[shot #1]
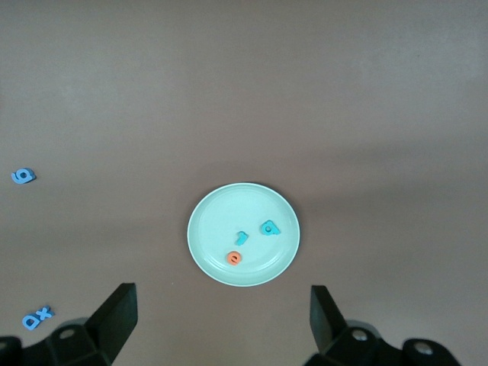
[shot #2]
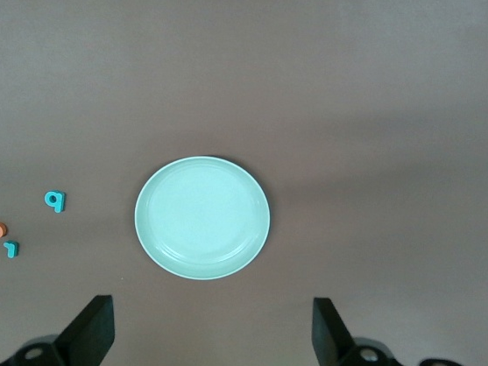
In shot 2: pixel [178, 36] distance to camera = 44.4 cm
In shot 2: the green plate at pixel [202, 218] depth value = 52.1 cm
